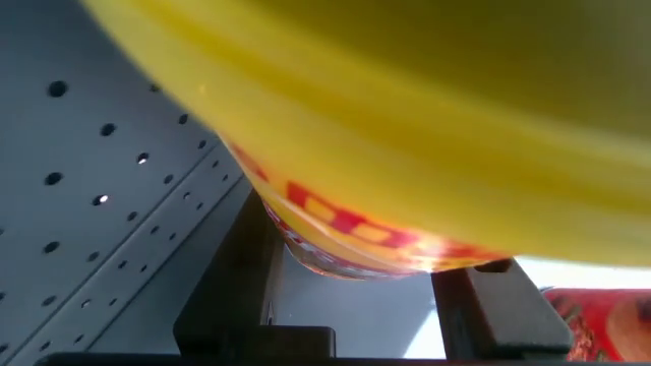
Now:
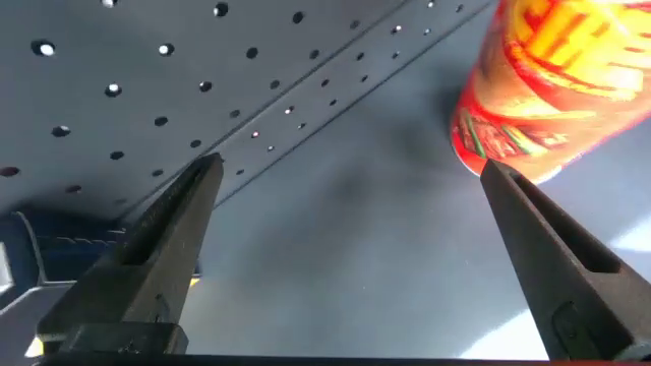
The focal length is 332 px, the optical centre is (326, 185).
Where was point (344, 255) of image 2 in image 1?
out of view
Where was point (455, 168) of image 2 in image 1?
[301, 270]
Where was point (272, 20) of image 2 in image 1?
[67, 215]
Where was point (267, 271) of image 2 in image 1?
out of view
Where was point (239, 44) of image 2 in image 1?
[32, 248]
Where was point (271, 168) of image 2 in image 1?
[119, 317]
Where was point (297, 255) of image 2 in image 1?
out of view
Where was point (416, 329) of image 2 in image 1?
out of view
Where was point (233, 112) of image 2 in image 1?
[48, 297]
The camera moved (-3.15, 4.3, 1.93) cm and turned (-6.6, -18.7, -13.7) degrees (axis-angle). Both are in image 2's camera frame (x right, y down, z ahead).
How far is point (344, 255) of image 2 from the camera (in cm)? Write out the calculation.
Same point in image 1: out of view, so can't triangulate
Estimated depth ≈ 19.5 cm
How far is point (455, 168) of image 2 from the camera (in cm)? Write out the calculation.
Same point in image 1: (301, 270)
Lens distortion: small
Corrected for the turn = (301, 270) rotated by (6.6, 18.7, 13.7) degrees = (394, 236)
Disparity in y = 236 − 168 = 68 px
Pixels from centre = 236 − 185 = 51 px
Depth = (focal length × move down − pixels from centre × move ahead) / disparity = (332 × 4.3 − 51 × 1.93) / 68 = (1427.6 − 98.43) / 68 = 1329.17 / 68 = 19.5 cm
